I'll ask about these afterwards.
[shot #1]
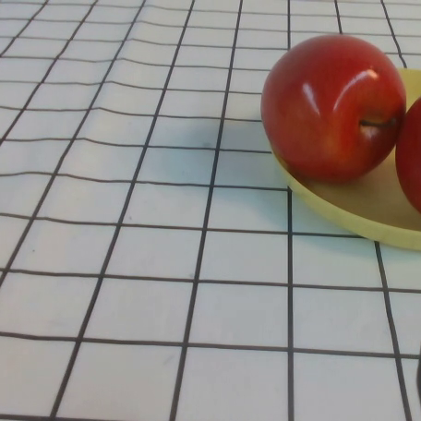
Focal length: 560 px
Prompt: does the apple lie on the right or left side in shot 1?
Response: right

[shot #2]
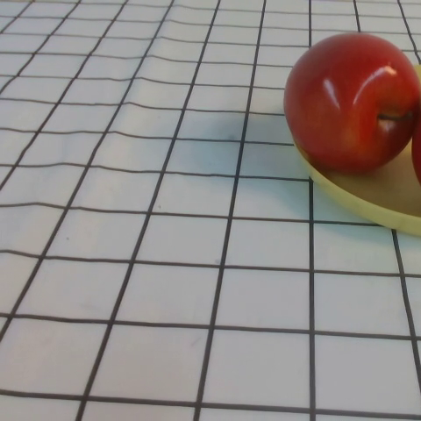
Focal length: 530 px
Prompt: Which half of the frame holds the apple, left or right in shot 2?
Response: right

